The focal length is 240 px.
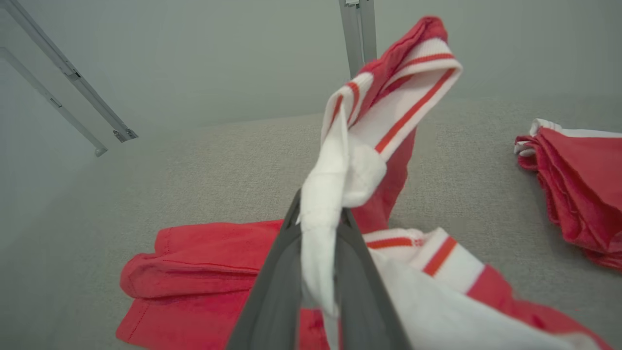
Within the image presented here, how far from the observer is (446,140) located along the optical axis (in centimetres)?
31.1

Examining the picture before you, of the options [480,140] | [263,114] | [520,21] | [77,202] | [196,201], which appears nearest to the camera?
[480,140]

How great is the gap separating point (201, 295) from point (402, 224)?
0.692 ft

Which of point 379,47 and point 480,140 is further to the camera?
point 379,47

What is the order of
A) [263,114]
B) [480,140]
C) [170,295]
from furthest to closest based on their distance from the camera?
[263,114], [480,140], [170,295]

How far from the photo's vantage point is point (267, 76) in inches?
28.18

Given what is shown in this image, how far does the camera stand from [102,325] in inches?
9.90

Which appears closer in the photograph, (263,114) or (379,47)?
(379,47)

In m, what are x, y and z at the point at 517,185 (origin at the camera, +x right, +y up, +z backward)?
(0.211, -0.011, -0.241)

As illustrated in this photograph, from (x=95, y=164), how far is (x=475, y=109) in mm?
768

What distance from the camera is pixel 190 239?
25.7cm

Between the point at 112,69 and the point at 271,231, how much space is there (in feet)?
3.19

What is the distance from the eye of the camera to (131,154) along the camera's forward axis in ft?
1.69

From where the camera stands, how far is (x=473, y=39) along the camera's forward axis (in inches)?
21.36

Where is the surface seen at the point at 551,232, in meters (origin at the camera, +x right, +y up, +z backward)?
(0.210, -0.051, -0.203)

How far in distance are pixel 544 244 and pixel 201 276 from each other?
12.05 inches

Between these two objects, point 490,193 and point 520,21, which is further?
point 520,21

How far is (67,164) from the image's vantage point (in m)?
0.81

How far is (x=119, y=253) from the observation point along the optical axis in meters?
0.31

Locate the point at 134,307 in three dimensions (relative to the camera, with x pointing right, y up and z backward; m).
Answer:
(-0.187, -0.141, -0.246)

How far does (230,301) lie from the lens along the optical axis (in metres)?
0.22

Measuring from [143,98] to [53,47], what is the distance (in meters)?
0.34

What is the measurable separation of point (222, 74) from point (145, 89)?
1.119 feet
